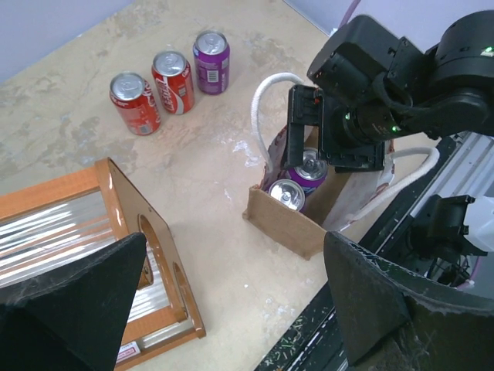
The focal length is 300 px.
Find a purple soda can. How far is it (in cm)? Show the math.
Pixel: (211, 48)
Edges: (211, 31), (211, 94)
Size in pixels = 94 - 31 = 63 px
Physical size ≈ 11.6 cm
Distance = focal length · physical size / size in pixels = 300 · 11.6 / 63 = 55.2 cm
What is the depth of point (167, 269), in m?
0.338
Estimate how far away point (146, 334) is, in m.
0.327
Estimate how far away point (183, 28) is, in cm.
65.5
